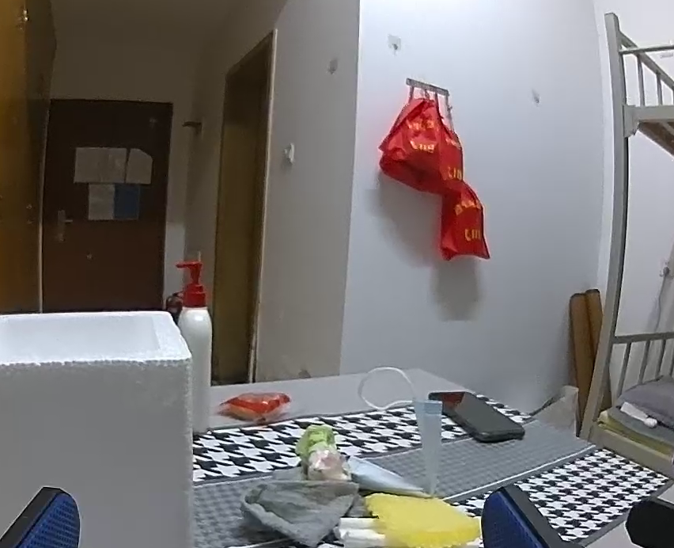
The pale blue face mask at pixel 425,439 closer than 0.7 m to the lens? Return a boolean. True
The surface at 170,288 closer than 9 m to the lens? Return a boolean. True
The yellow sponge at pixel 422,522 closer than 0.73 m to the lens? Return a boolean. True
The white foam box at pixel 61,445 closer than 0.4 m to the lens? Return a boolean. True
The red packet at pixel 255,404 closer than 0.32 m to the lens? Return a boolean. False
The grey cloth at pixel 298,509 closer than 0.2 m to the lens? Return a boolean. False
